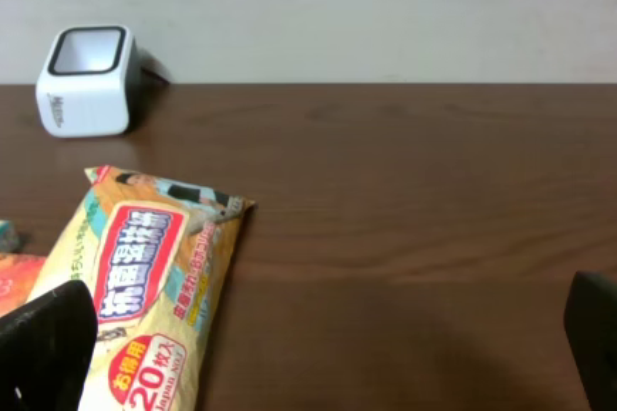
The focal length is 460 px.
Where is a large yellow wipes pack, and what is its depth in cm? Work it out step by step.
Pixel: (145, 245)
Edges: (43, 270), (213, 318)
Apparent span = sqrt((213 - 43)**2 + (318 - 270)**2) = 177 px
Physical span ~ 11.0 cm
Distance from the camera = focal length * physical span / apparent span = 460 * 11.0 / 177 = 28.6 cm
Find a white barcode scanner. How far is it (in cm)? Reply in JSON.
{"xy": [88, 84], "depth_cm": 46.3}
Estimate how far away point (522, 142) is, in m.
0.479
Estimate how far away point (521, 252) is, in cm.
34.3
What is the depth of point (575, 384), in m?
0.255
